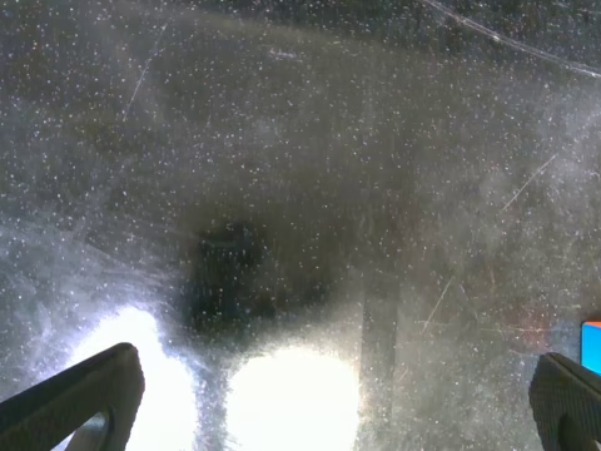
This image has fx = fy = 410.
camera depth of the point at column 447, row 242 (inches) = 8.1
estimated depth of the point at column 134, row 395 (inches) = 3.9
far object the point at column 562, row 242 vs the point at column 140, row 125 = point at column 562, row 242
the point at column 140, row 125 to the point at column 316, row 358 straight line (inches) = 5.1
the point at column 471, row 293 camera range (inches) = 8.1
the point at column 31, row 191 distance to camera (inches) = 7.0
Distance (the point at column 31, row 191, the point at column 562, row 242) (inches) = 10.2
